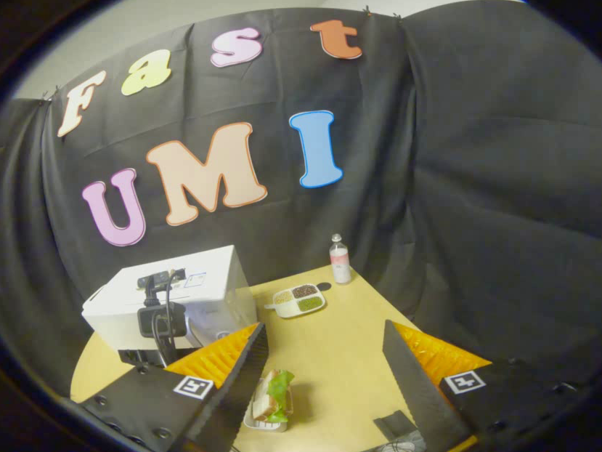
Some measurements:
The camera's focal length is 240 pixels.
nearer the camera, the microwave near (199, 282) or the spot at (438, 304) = the microwave near (199, 282)
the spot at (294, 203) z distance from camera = 0.830 m
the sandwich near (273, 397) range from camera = 0.272 m
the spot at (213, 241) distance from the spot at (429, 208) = 0.835 m
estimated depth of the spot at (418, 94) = 0.697 m
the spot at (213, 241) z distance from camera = 0.799 m
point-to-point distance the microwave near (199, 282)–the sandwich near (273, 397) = 0.314 m
